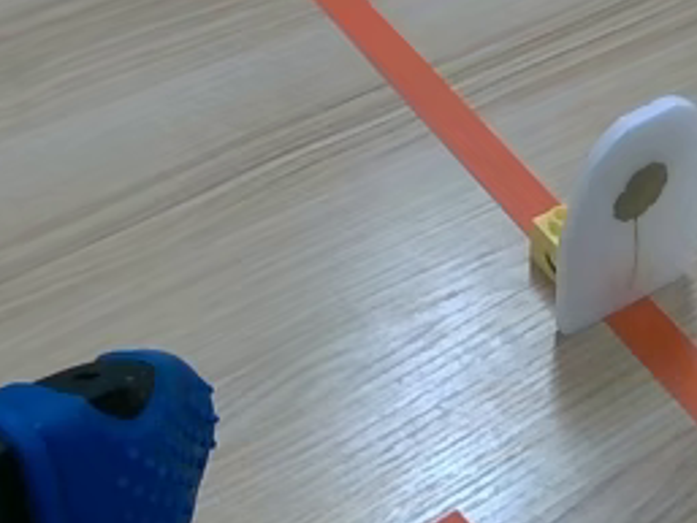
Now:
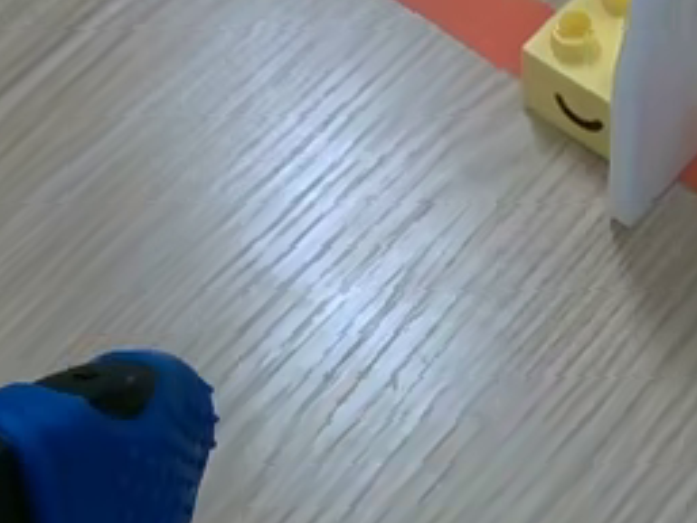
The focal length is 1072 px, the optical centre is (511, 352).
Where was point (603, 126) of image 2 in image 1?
[557, 269]
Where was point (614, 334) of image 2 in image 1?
[537, 389]
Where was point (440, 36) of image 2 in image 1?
[497, 206]
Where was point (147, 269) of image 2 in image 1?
[285, 284]
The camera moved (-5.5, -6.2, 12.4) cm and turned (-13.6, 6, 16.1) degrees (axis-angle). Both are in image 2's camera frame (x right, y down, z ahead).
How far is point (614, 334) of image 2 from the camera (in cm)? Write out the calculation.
Same point in image 1: (537, 389)
Lens distortion: small
Corrected for the turn = (537, 389) rotated by (13.6, -6, -16.1) degrees = (398, 142)
Parallax in x = 398 − 614 = -216 px
Pixels from centre = 398 − 511 = -113 px
Depth = (focal length × move right − pixels from centre × move ahead) ÷ parallax = (1072 × (-5.5) − (-113) × 12.4) ÷ (-216) = (-5896 − (-1401.2)) ÷ (-216) = -4494.8 ÷ (-216) = 20.8 cm
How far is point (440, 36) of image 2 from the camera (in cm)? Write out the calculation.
Same point in image 1: (497, 206)
Lens distortion: small
Corrected for the turn = (497, 206) rotated by (13.6, -6, -16.1) degrees = (300, -39)
Parallax in x = 300 − 440 = -140 px
Pixels from centre = 300 − 511 = -211 px
Depth = (focal length × move right − pixels from centre × move ahead) ÷ parallax = (1072 × (-5.5) − (-211) × 12.4) ÷ (-140) = (-5896 − (-2616.4)) ÷ (-140) = -3279.6 ÷ (-140) = 23.4 cm
